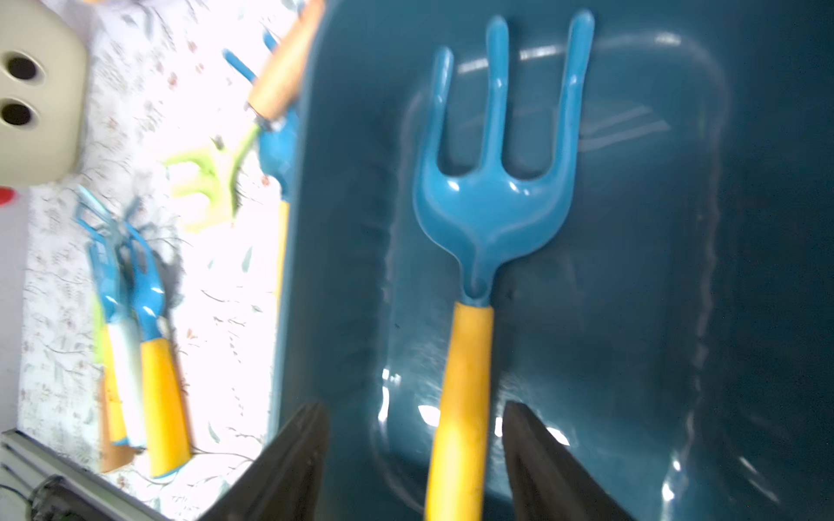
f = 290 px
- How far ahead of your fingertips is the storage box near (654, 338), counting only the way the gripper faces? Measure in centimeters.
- 2.6 cm
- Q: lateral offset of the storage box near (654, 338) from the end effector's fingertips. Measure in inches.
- right: 3.6 in
